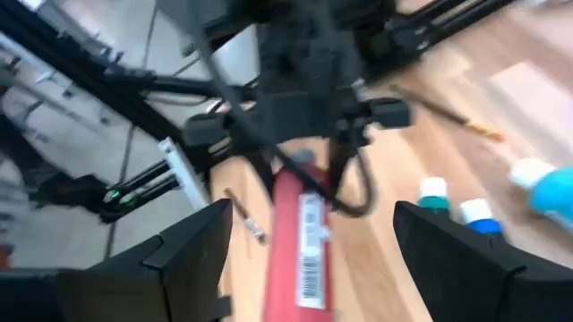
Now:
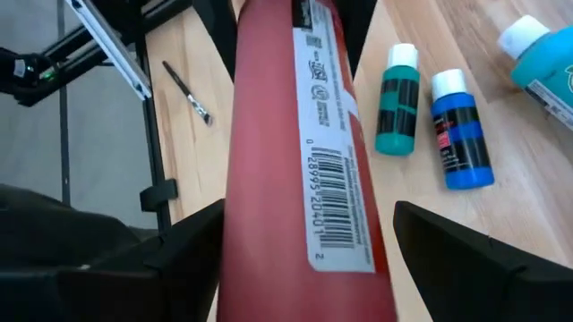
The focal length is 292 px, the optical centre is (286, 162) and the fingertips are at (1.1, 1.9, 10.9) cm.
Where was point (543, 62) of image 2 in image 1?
[554, 195]
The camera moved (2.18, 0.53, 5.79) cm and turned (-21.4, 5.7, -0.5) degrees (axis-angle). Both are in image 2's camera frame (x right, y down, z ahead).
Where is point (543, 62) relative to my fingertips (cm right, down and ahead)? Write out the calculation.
Match in image 1: (554, 195)
Lens distortion: small
With the camera's turn undone = (554, 195) rotated by (21.4, -5.7, 0.5) degrees = (511, 88)
Shift in x = 511 - 543 = -32 px
Pixels from centre = 511 - 286 = 225 px
Depth = (focal length * move right - pixels from centre * move ahead) / shift = (292 * 2.18 - 225 * 5.79) / (-32) = (636.56 - 1302.75) / (-32) = -666.19 / (-32) = 20.8 cm
Right of the camera = (x - centre x) * depth / focal length = (543 - 286) * 20.8 / 292 = 18.3 cm
Down from the camera = (y - centre y) * depth / focal length = (62 - 162) * 20.8 / 292 = -7.1 cm
From the fingertips = (right, down, depth) - fingertips = (18.3, -7.1, 20.8) - (1.1, 1.9, 10.9) = (17.2, -9.0, 9.9) cm
Between the fingers? no
